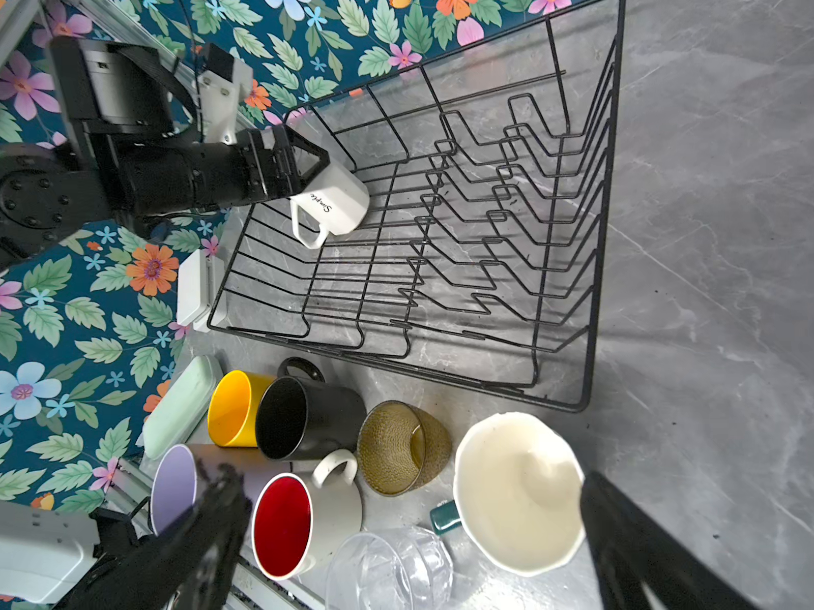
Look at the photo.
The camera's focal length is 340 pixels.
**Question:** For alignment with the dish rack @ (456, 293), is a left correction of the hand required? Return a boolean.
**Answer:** false

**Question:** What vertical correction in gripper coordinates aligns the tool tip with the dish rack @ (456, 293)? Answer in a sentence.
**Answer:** Move the gripper 0.093 m down.

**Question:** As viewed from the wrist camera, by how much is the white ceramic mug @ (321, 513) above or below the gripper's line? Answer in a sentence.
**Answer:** I'd say 0.233 m down.

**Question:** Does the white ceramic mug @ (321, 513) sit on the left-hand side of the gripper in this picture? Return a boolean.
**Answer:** true

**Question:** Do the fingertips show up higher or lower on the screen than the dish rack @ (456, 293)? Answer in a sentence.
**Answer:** In the frame, the fingertips appear lower than the dish rack @ (456, 293).

